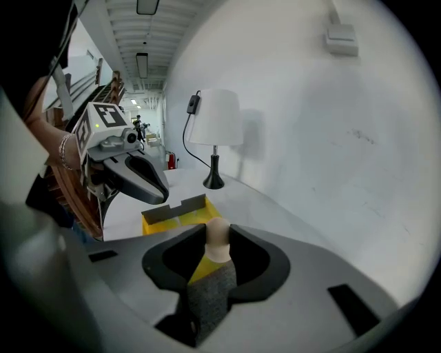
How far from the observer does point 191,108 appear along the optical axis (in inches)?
10.92

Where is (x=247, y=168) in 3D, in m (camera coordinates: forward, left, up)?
(0.485, -0.133, 0.027)

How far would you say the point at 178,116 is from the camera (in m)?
1.348

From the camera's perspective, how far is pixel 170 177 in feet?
1.645

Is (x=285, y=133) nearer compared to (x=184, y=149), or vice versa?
(x=285, y=133)

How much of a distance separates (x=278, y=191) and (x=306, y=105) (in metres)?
0.312

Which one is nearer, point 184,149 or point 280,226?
point 280,226

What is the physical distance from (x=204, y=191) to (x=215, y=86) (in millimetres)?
647

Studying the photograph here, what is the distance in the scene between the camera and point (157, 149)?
3.580 m

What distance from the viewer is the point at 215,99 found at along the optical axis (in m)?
0.267

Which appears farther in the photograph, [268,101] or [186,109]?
[186,109]

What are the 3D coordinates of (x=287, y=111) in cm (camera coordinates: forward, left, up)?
(27.4, -22.5, 20.7)

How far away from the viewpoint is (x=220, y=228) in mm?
107

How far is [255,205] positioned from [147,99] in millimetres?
5394

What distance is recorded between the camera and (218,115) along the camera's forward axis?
10.96 inches

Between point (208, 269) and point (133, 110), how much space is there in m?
5.578

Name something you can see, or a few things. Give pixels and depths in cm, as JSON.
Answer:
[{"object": "makeup sponge", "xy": [217, 238], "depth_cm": 10.4}]

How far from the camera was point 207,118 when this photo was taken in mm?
282
